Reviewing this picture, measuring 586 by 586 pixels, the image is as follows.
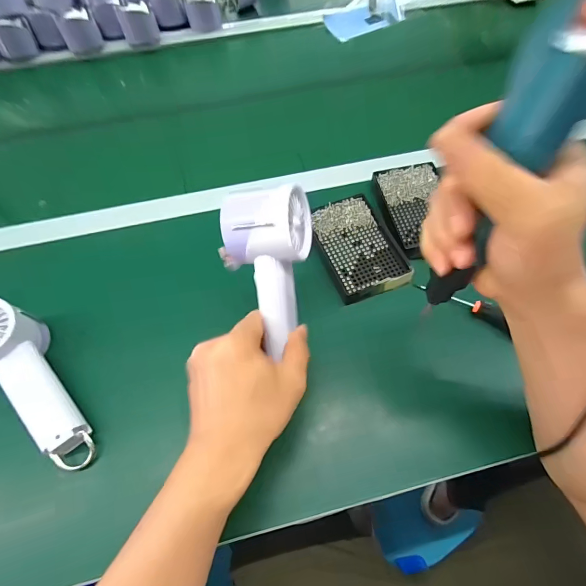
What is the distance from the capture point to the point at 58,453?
352 mm

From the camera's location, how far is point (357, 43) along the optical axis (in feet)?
2.437

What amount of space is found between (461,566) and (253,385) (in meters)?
0.408

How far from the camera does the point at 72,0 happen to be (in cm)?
72.6

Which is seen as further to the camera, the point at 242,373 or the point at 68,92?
the point at 68,92

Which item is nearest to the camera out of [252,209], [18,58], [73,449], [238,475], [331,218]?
[238,475]

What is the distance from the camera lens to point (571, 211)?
0.176 meters

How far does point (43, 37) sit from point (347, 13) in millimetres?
586

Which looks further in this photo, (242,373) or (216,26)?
(216,26)

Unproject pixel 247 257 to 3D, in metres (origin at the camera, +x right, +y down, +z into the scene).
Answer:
(-0.036, -0.028, 0.311)

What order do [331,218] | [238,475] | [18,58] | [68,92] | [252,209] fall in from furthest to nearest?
[68,92], [18,58], [331,218], [252,209], [238,475]

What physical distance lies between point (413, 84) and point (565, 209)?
1.329ft

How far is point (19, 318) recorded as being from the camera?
0.385 metres

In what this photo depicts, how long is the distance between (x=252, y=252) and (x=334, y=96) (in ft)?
1.195

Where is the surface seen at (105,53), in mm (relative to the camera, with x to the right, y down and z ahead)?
(-360, -462, 764)

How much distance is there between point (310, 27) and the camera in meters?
0.762

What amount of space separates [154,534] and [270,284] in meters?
0.201

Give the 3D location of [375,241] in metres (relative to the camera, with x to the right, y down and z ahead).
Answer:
(0.109, -0.062, 0.450)

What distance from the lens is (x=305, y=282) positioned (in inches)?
18.83

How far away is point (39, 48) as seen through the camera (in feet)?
2.436

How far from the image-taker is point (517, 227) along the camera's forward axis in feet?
0.593

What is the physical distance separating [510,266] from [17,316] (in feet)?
1.461

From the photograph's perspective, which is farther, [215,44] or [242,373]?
[215,44]
